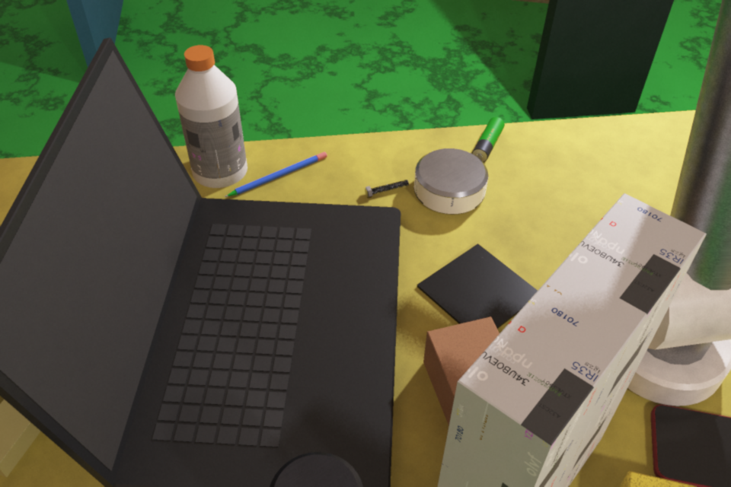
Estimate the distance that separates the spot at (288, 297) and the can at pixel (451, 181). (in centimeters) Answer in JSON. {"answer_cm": 23.4}
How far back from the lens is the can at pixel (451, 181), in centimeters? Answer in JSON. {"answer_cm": 83.6}
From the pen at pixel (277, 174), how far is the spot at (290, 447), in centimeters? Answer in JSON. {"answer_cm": 36.0}
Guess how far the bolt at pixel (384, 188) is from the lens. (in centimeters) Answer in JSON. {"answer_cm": 86.6}
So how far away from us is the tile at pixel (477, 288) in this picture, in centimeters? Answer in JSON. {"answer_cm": 77.0}
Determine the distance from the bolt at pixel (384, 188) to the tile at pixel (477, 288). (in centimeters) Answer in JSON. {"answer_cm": 17.6}
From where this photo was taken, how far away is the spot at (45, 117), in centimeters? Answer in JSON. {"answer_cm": 200.6}
